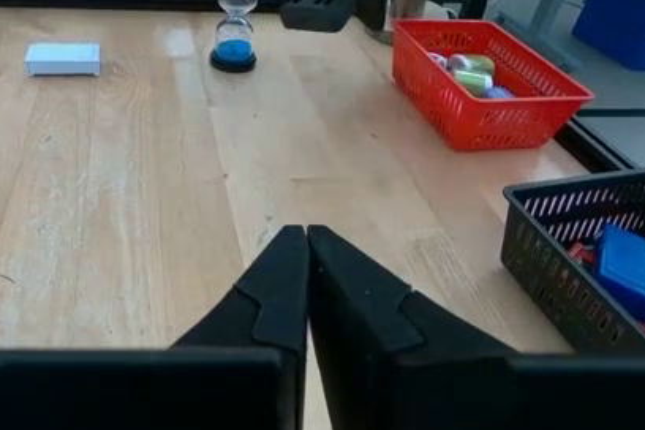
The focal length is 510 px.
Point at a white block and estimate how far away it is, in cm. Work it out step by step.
Position in the image: (56, 59)
Endpoints: (26, 59), (98, 59)
Size in pixels = 98 - 26 = 72 px
Physical size ≈ 6.1 cm
Distance = focal length × physical size / size in pixels = 510 × 6.1 / 72 = 43.2 cm
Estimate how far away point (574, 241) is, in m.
0.334
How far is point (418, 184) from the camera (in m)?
0.382
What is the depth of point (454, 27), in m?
0.504
